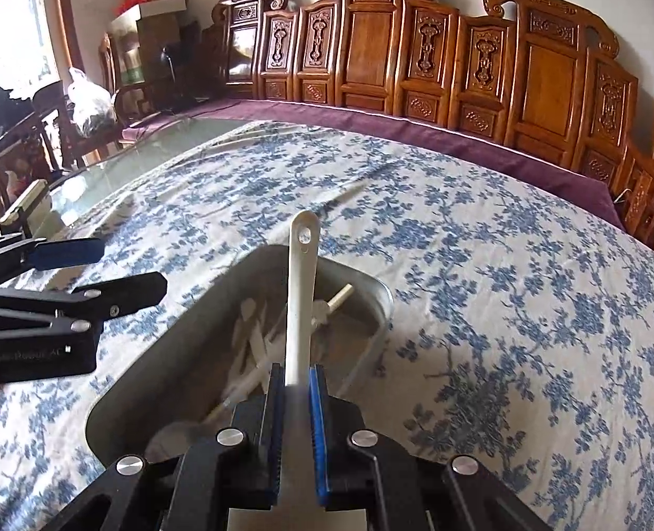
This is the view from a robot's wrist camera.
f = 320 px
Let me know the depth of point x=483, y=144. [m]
Estimated at 0.934 meters.
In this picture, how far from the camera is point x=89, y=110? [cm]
I'd estimate 129.9 centimeters.
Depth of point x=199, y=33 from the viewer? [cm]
147.6 centimeters, roughly.
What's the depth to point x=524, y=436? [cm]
Point x=524, y=436 sits about 18.5 centimeters away.
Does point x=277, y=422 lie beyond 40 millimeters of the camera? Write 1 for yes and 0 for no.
1
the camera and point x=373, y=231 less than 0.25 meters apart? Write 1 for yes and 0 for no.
0
